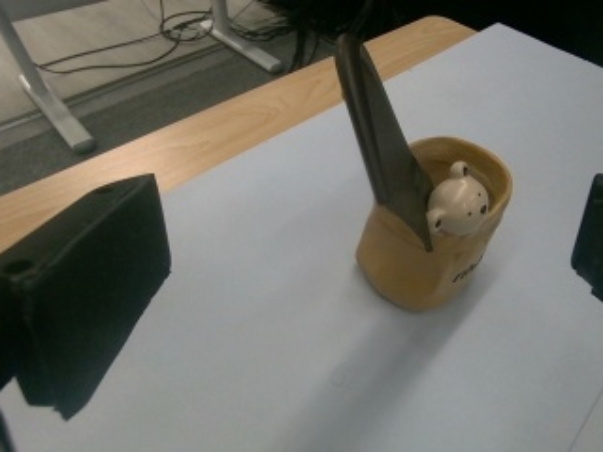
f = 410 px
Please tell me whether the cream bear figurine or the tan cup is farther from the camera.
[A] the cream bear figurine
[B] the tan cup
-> [B] the tan cup
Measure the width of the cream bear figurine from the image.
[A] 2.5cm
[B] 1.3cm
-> [A] 2.5cm
